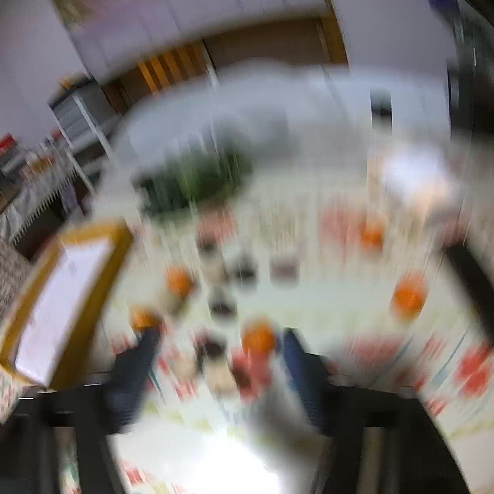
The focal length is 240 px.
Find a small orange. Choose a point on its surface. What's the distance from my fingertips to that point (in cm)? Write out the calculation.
Where the fingertips would meet: pixel (219, 335), depth ~ 12.9 cm
Small orange: pixel (257, 337), depth ~ 21.5 cm
Forward = object depth - fingertip depth = 21.5 - 12.9 = 8.6 cm
Right of the fingertips ~ 3.5 cm
Down from the fingertips ~ 2.6 cm
Distance = sqrt(forward**2 + right**2 + down**2) = sqrt(8.6**2 + 3.5**2 + 2.6**2) = 9.6 cm
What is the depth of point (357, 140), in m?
0.32
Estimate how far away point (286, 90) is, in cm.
37.1
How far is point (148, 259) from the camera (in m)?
0.38
